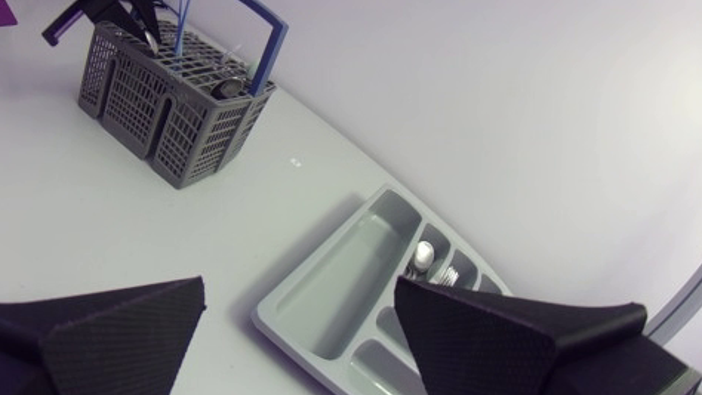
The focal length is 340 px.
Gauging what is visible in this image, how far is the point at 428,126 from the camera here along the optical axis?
73.4cm

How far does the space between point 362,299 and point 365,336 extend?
9.1 cm

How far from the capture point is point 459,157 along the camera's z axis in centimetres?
73.0

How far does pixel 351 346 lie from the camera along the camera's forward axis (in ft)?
0.92

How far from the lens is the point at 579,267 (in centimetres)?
68.6

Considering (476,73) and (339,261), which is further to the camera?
(476,73)

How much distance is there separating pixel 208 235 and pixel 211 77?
16.9 cm

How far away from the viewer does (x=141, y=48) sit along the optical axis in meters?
0.28

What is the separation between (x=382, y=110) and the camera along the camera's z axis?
760 mm

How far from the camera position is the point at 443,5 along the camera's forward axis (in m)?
0.63

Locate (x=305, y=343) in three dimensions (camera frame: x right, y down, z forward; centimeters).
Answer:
(-4.0, 13.9, 29.6)

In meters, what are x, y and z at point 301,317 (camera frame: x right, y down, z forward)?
(-0.047, 0.119, 0.317)

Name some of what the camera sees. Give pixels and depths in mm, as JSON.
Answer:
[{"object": "organizer", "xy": [339, 283], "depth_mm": 391}]

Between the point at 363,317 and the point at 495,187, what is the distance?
0.53m

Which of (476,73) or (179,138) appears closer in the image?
(179,138)

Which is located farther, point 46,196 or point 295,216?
point 295,216

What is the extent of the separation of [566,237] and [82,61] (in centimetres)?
105.5

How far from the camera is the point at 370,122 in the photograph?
2.551 ft
